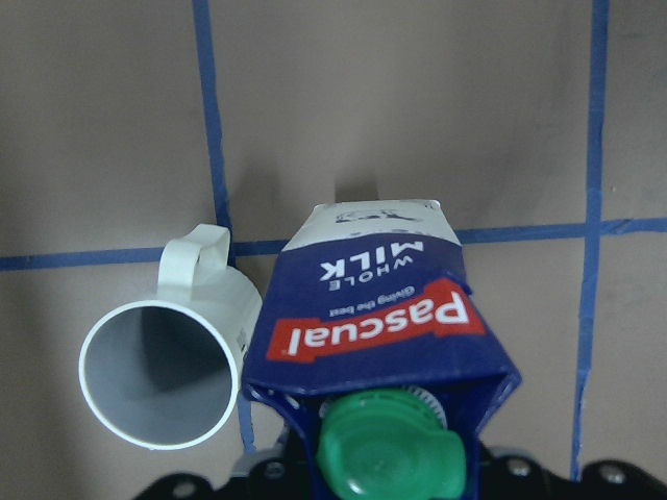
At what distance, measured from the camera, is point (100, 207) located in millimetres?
327

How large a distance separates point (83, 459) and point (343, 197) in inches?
11.19

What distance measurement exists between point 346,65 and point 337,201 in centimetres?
8.6

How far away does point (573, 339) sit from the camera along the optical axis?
0.339 m

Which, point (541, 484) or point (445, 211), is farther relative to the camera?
point (445, 211)

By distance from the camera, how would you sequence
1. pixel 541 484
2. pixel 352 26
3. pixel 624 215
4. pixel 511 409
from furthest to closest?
pixel 511 409 → pixel 624 215 → pixel 352 26 → pixel 541 484

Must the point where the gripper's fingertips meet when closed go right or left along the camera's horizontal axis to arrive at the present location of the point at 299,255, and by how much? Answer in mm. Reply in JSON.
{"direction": "left", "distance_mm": 25}

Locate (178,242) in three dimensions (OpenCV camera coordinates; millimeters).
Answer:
(-82, -4, 253)

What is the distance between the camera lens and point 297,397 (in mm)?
123

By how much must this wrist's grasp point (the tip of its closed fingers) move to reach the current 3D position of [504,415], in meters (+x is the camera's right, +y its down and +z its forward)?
(0.111, 0.063, 0.193)

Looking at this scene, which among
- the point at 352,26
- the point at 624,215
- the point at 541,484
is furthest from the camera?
the point at 624,215

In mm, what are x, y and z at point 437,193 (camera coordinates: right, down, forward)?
(67, -37, 319)

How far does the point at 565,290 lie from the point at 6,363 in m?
0.403

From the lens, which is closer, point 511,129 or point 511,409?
point 511,129

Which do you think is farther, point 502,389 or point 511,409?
point 511,409

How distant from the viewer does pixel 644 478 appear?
0.104 meters

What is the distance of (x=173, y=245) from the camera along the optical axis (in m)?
0.250

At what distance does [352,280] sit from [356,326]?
26mm

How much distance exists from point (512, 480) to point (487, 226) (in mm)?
235

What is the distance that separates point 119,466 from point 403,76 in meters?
0.352

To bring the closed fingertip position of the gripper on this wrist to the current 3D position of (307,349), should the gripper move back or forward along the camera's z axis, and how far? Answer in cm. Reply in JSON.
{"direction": "back", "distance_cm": 2.9}

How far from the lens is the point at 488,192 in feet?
1.042

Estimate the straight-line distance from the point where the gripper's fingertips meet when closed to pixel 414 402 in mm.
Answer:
47

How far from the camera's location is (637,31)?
29.4cm

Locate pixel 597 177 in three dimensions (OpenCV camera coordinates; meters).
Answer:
(0.170, -0.047, 0.314)

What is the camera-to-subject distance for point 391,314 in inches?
5.58

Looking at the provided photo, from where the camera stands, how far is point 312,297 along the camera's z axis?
0.155 m
